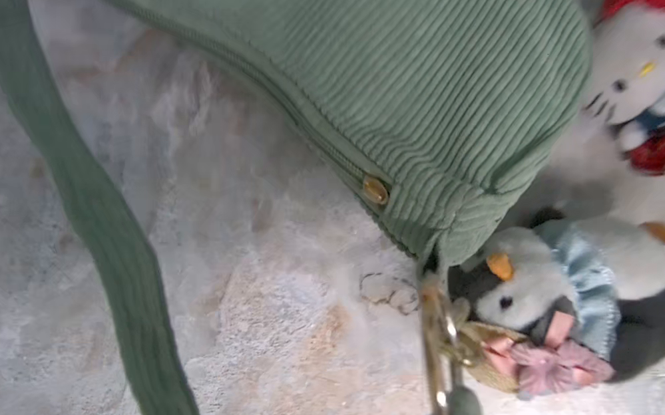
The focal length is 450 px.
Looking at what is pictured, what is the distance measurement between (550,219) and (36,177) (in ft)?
0.803

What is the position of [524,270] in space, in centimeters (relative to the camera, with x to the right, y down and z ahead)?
(8.2, 2.5, 17.9)

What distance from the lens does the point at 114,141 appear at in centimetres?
24.5

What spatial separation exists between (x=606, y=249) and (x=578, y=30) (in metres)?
0.108

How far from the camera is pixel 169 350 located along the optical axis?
0.233 metres

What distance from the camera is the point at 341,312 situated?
23.2cm

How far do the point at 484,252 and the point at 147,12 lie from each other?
0.186 meters

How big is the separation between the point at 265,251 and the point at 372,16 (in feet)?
0.394

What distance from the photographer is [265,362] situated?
23.1 cm

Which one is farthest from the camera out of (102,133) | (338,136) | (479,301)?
(102,133)

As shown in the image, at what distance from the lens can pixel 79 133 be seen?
0.246 metres

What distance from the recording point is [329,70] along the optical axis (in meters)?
0.231

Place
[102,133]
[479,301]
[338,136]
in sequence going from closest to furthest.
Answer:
[479,301] → [338,136] → [102,133]

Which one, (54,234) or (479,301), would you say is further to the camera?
(54,234)

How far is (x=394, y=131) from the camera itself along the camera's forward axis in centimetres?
22.5

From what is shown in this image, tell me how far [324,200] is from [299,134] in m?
0.033

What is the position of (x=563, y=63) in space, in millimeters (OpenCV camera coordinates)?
(116, -67, 219)

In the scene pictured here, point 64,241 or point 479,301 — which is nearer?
point 479,301

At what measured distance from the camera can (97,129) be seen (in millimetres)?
246

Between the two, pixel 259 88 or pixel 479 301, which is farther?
pixel 259 88

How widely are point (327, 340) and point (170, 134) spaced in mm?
121

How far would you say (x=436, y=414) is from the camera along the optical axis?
10.8cm

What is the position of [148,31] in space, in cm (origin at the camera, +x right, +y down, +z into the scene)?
(-8.2, -7.5, 25.0)
